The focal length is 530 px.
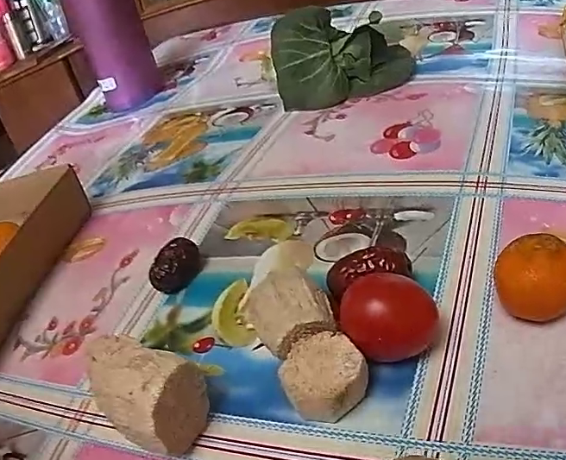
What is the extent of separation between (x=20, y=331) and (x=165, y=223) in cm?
10.2

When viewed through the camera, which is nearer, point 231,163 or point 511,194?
point 511,194

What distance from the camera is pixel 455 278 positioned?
0.652 feet

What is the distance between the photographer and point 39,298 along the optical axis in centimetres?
28.9

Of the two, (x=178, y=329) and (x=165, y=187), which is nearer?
(x=178, y=329)

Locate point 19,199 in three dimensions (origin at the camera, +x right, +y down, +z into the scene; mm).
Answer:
(-195, -32, 359)

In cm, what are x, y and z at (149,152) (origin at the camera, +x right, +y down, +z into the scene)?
(-10.4, -6.3, 40.1)

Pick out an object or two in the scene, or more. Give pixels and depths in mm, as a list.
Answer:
- dark date (173,263): 243 mm
- red tomato (389,318): 164 mm
- green leaf (327,65): 372 mm
- purple bottle (103,9): 475 mm

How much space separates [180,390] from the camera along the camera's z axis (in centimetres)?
16.4

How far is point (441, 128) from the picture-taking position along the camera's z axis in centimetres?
30.2

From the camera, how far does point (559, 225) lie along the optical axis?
0.206 m

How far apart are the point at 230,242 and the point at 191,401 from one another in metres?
0.107

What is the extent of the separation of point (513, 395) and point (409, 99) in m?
0.245

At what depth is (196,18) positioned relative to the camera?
1.390 meters

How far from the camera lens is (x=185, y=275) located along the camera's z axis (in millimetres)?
245

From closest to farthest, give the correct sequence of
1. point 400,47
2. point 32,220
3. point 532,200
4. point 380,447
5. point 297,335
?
point 380,447 < point 297,335 < point 532,200 < point 32,220 < point 400,47

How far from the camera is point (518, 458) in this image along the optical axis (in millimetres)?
132

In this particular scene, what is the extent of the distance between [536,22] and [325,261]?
0.344 meters
